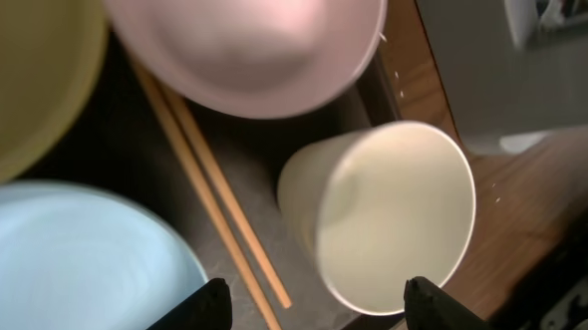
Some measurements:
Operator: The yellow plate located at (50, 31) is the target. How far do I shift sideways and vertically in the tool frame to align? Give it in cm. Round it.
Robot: left: 12 centimetres / up: 7 centimetres
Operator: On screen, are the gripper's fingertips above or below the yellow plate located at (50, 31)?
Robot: below
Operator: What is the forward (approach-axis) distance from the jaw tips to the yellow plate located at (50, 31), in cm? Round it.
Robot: approximately 9 centimetres
